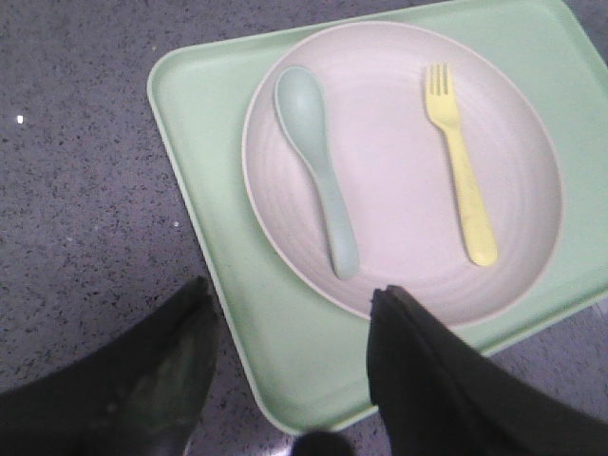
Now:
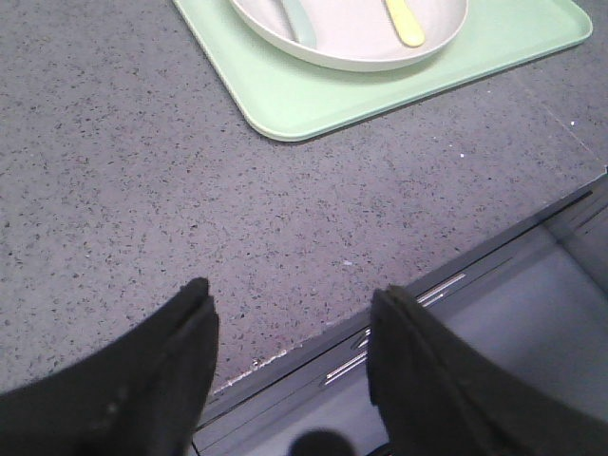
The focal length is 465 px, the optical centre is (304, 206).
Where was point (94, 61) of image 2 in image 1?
[59, 283]
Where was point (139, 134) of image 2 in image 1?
hidden
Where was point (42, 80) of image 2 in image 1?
out of view
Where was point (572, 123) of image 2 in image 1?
out of view
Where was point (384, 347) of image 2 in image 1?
on the gripper
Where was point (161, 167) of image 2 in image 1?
out of view
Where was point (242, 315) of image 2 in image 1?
out of view
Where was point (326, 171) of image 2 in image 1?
out of view
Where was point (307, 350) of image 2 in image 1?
out of view
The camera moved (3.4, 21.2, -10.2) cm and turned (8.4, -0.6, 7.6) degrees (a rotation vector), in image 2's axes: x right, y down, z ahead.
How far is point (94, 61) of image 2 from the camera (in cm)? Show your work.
In image 1: (59, 283)
Lens distortion: small
Corrected for the turn = (59, 283) rotated by (-8.4, 0.6, -7.6) degrees = (73, 388)
Parallax in y = 388 − 61 = 327 px
Pixels from centre = 388 − 206 = 182 px
Depth = (focal length × move down − pixels from centre × move ahead) ÷ parallax = (465 × 21.2 − 182 × (-10.2)) ÷ 327 = (9858 − (-1856.4)) ÷ 327 = 11714.4 ÷ 327 = 35.8 cm
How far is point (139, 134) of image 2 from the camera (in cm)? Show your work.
In image 1: hidden, so can't triangulate
Estimated depth ≈ 33.1 cm
